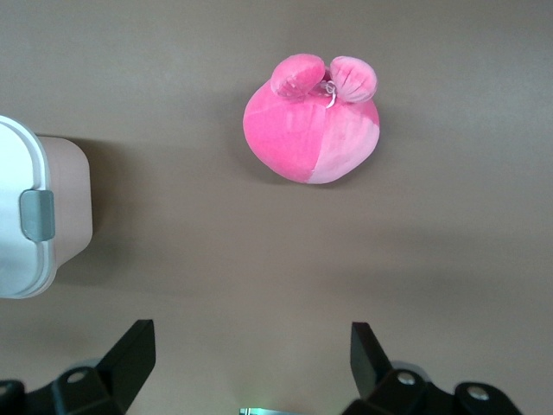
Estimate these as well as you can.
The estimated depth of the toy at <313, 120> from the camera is 392 millimetres.
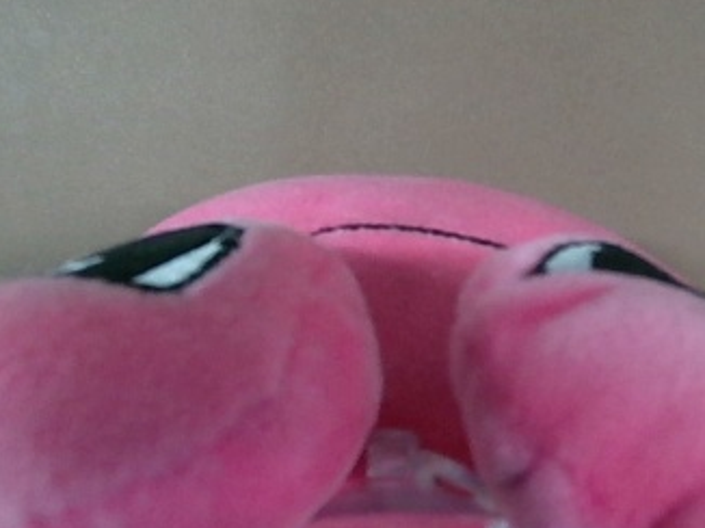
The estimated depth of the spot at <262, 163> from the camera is 258 millimetres.
